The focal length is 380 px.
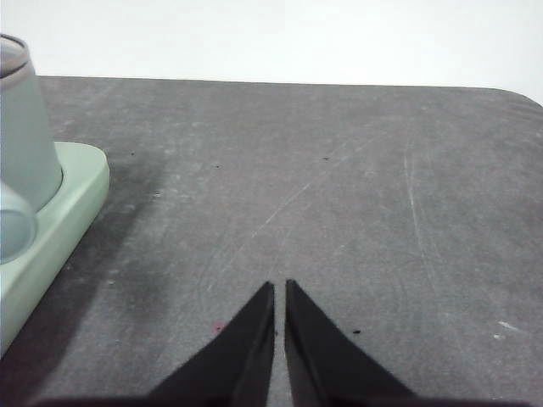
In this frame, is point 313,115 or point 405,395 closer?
point 405,395

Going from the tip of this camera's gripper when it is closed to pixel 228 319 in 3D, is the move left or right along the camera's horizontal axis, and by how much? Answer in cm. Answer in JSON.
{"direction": "left", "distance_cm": 3.4}

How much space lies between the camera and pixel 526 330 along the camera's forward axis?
0.26 metres

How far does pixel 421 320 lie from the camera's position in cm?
26.0

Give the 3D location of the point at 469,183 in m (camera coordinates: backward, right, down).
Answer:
(-0.413, 0.206, -0.020)

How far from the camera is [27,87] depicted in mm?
236

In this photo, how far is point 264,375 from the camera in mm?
97

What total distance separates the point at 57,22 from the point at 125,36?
0.370ft

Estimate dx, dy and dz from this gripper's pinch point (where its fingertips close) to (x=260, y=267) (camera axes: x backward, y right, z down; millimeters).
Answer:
(-173, -14, 21)

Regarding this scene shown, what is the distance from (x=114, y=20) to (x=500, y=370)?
0.70 m

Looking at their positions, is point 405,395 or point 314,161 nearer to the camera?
point 405,395

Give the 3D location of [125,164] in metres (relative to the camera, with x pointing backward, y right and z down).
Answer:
(-0.422, -0.167, -0.041)

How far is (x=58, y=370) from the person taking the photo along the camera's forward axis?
22.0cm

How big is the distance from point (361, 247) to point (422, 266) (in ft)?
0.16

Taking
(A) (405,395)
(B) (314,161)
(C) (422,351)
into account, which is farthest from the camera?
(B) (314,161)

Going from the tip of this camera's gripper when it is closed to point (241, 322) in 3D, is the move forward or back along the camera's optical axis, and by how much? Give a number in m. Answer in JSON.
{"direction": "back", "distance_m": 0.030}

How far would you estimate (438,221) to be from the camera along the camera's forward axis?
0.35 meters

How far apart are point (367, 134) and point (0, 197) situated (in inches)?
17.20

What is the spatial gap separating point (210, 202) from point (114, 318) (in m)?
0.14

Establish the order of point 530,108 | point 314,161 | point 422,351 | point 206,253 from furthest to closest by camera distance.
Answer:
1. point 530,108
2. point 314,161
3. point 206,253
4. point 422,351

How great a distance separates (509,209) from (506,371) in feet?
0.64

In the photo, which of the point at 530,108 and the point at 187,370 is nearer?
the point at 187,370

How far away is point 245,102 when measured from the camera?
23.72 inches

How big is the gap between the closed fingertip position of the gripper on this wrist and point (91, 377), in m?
0.16

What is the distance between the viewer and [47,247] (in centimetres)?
23.5

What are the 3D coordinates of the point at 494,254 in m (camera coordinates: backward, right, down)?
(-0.318, 0.179, 0.044)

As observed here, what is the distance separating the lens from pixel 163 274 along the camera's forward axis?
287 mm
